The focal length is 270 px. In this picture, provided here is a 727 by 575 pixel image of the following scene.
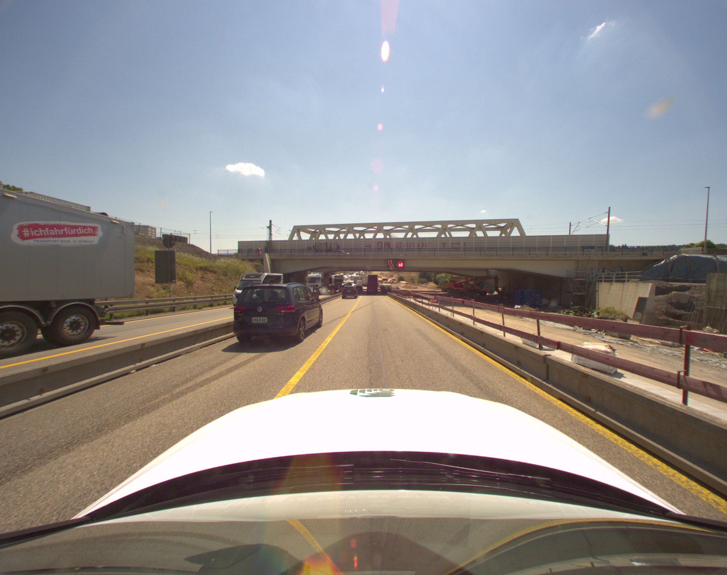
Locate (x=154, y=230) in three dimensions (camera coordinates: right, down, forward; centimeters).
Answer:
(-3814, -983, 4850)

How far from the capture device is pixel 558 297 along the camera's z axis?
44152 mm

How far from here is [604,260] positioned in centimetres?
3894

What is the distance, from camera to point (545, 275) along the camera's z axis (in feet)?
145

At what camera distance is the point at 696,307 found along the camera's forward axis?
84.3 ft

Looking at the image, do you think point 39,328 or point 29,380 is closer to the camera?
point 29,380

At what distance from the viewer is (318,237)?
6423 cm

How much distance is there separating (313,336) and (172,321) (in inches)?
323

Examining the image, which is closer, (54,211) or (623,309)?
(54,211)

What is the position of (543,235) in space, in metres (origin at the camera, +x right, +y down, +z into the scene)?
(33.10, -9.29, 51.46)

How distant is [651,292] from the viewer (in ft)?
88.2

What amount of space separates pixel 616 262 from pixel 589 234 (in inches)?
535

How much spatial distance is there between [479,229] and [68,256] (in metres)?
67.8

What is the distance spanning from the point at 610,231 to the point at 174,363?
64.2 meters

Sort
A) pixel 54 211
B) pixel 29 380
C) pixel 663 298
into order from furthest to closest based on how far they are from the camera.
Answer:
1. pixel 663 298
2. pixel 54 211
3. pixel 29 380

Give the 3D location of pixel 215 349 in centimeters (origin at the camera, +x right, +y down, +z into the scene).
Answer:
(-380, 156, 675)

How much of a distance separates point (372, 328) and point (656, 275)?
1802 inches

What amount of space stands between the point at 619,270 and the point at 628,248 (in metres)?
3.10

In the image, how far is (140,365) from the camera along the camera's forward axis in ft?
16.7

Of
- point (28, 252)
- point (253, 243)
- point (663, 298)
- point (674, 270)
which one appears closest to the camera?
point (28, 252)

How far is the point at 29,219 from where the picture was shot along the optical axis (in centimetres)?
637

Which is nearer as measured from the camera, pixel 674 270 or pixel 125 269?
pixel 125 269

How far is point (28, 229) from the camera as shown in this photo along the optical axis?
20.9 feet
